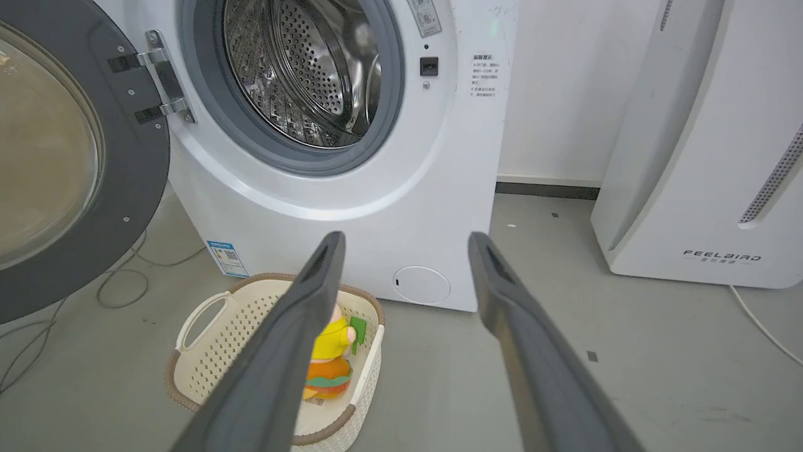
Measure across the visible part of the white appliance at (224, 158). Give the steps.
Physical size ≈ 57.6 cm
Edges: (63, 158), (497, 158)
Size in the image = 497 - 63 = 434 px
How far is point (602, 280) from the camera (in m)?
0.701
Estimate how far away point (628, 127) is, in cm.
64.1
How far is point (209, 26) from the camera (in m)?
0.454
